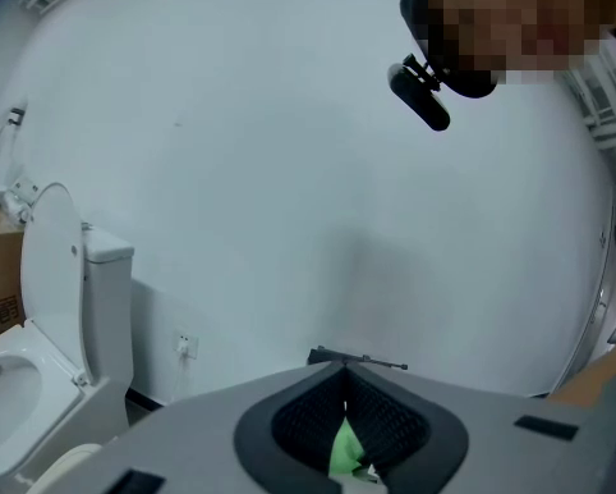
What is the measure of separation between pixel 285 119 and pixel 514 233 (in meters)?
0.867

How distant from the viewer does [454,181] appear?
477 millimetres

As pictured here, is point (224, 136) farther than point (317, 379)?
Yes

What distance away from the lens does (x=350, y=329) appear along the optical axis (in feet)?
1.664

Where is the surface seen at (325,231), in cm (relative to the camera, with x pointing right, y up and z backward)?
(4.4, 4.2, -49.3)

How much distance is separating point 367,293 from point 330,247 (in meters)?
0.165

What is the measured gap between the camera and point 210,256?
504mm

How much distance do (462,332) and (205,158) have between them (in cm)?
97.3

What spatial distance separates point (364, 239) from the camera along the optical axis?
49.2 centimetres

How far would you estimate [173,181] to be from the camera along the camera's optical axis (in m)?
0.494

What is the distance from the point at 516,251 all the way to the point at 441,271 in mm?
394

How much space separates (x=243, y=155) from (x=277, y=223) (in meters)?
0.203

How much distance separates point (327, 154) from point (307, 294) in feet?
1.226

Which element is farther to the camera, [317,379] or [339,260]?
[339,260]

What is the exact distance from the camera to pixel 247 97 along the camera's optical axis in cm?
47.6

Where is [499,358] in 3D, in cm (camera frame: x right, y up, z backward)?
(82.5, -47.9, -50.6)

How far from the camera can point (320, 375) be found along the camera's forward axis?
0.087 metres

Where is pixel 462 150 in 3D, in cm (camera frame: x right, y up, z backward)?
(47.4, 32.7, -47.1)

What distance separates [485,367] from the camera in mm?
508

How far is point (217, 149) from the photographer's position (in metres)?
0.486
